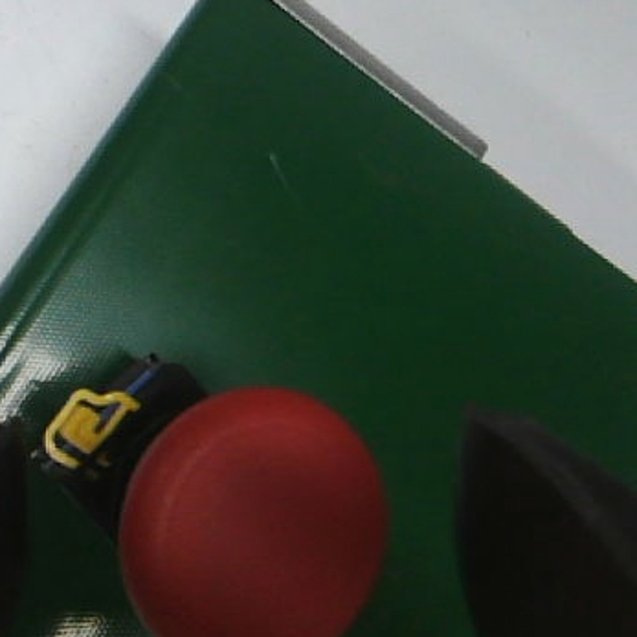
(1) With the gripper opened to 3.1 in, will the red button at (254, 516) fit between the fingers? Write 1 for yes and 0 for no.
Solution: 1
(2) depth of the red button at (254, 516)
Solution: 5.0 in
